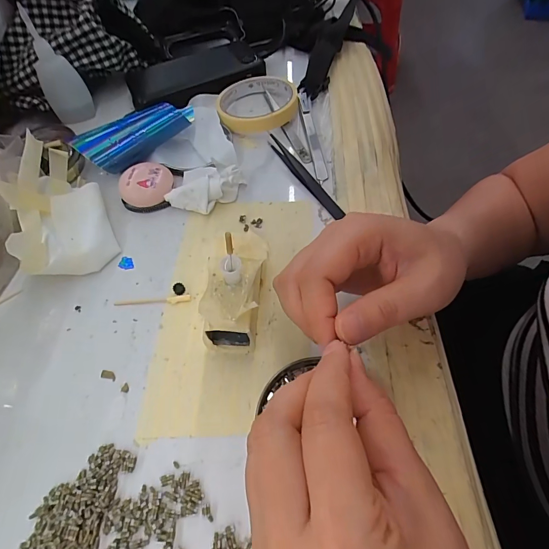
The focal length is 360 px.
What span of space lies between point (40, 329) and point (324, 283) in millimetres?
221

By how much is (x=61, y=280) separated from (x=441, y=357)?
0.956 ft

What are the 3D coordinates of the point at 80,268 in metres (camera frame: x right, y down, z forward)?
(-0.156, -0.005, 0.284)

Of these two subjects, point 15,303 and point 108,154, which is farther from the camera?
point 108,154

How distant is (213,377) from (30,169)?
22.3 cm

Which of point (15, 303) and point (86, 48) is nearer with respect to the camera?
point (15, 303)

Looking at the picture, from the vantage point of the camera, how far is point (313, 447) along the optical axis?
0.405 ft

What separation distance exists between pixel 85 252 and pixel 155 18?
352 millimetres

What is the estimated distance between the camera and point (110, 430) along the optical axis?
0.748ft

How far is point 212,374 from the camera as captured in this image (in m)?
0.25

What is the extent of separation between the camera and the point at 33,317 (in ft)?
0.89

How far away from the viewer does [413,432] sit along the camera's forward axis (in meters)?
0.22

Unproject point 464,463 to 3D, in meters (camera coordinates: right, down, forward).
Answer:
(0.109, 0.109, 0.214)

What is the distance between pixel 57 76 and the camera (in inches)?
14.59

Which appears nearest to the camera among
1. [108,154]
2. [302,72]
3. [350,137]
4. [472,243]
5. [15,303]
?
[472,243]

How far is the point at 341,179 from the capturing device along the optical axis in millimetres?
336

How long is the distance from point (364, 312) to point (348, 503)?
0.278 feet

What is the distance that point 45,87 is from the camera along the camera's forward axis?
37.7 cm

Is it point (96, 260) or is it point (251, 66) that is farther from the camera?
point (251, 66)

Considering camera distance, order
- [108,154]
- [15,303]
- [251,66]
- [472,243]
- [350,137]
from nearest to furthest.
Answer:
[472,243]
[15,303]
[108,154]
[350,137]
[251,66]

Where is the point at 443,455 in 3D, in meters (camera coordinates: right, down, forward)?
(0.097, 0.105, 0.215)

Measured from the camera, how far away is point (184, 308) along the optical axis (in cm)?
27.2

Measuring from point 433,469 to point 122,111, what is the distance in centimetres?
46.4
